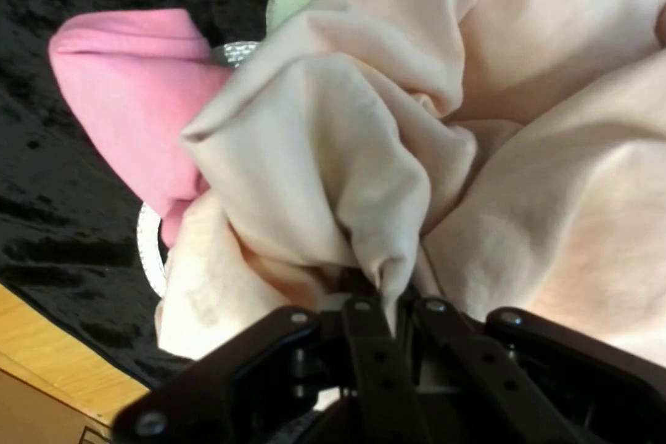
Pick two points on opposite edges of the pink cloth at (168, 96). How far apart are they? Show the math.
Real size ≈ 6.6 cm
Edge pixels: (98, 148), (213, 65)
Apparent size = sqrt((213 - 98)^2 + (148 - 65)^2) = 142 px
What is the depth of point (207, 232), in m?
0.164
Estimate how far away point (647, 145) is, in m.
0.152
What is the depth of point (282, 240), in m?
0.154
